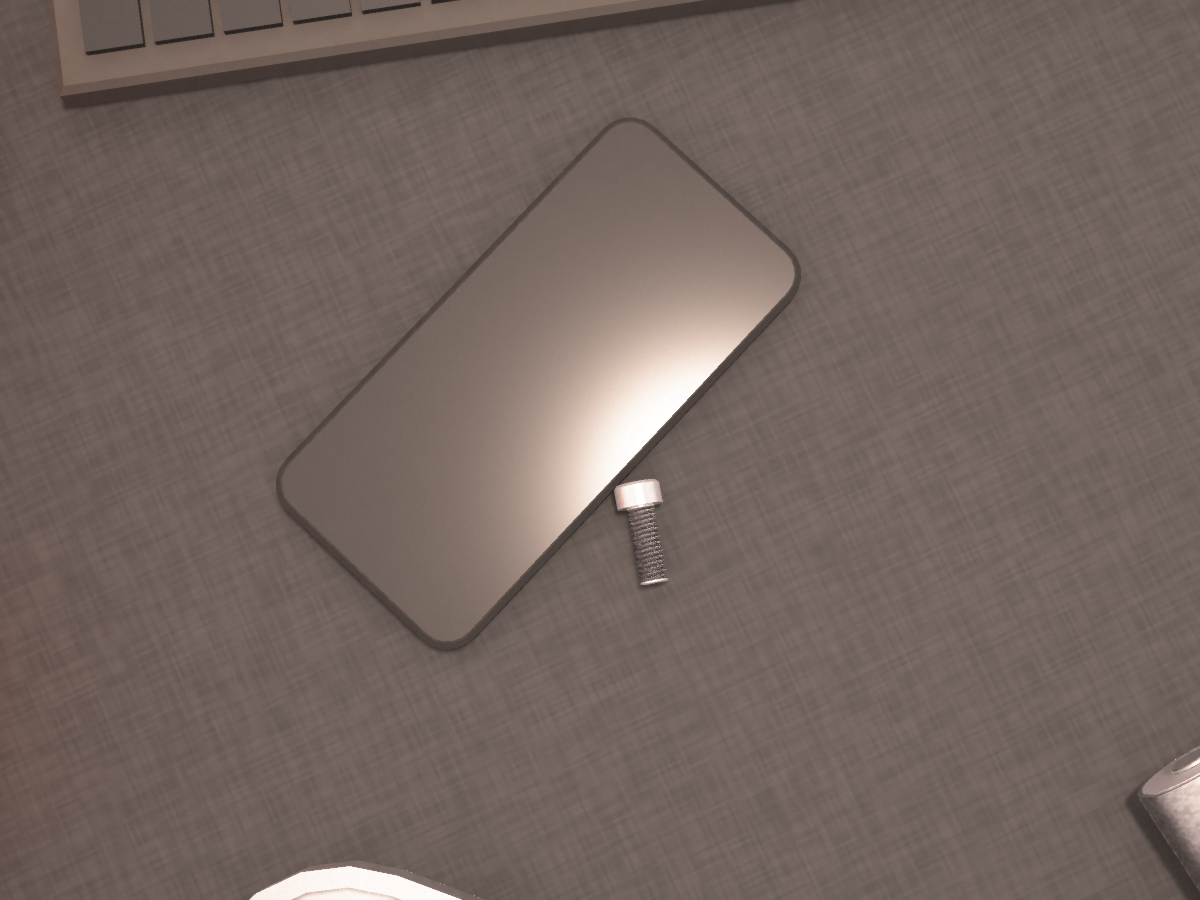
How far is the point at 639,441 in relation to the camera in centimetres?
49.0

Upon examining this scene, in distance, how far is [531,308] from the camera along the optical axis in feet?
1.62

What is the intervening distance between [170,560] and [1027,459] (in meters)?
0.23

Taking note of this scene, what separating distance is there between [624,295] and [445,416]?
5.9 cm

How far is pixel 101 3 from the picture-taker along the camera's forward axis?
1.628 feet

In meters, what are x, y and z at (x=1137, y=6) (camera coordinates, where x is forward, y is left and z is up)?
(0.513, -0.151, 0.125)

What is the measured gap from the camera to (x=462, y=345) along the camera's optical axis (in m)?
0.49

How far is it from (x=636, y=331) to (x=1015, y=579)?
12.3cm

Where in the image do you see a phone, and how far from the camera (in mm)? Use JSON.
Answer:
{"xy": [538, 382], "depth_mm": 492}

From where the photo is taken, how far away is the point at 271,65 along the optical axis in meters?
0.50

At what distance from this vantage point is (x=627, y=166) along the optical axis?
0.50 metres

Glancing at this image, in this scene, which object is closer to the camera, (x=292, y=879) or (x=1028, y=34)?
(x=292, y=879)

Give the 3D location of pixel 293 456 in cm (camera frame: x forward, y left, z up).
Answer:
(49.0, 8.3, -0.2)

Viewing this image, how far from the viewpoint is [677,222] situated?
19.58 inches

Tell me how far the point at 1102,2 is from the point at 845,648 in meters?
0.20

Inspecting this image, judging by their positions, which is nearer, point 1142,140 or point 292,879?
point 292,879

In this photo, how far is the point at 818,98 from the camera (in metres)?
0.51
